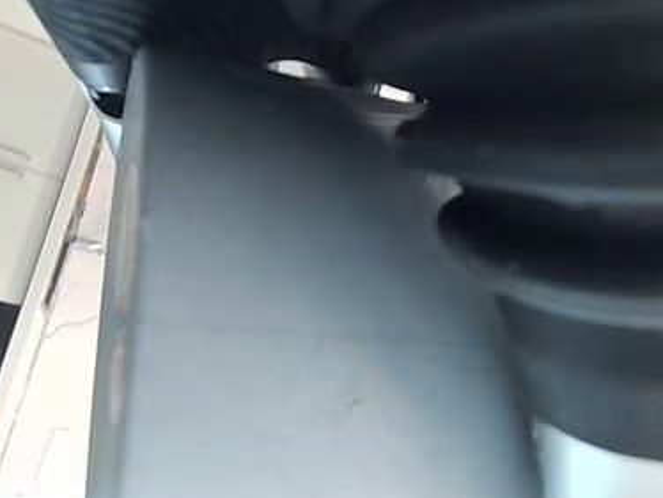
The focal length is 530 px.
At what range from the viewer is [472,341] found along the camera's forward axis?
0.252ft

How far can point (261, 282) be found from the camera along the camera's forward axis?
0.07 m

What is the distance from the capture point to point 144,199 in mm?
67

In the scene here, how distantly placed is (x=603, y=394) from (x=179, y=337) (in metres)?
0.05

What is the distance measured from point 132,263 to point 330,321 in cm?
2.6

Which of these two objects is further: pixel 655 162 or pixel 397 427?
pixel 397 427

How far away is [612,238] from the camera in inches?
2.20

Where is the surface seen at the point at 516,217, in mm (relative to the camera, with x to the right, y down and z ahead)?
(22, -4, 63)

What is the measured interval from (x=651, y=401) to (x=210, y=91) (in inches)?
2.67

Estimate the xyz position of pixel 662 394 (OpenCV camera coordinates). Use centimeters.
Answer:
(3.7, 1.6, 5.9)

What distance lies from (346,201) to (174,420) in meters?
0.04

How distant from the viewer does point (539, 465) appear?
0.251 ft

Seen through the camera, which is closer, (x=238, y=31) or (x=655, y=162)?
(x=655, y=162)

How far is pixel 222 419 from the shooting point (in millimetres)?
64

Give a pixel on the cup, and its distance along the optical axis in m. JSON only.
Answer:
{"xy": [288, 397], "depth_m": 0.067}

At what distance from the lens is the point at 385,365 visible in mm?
72

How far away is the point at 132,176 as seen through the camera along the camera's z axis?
0.07 m
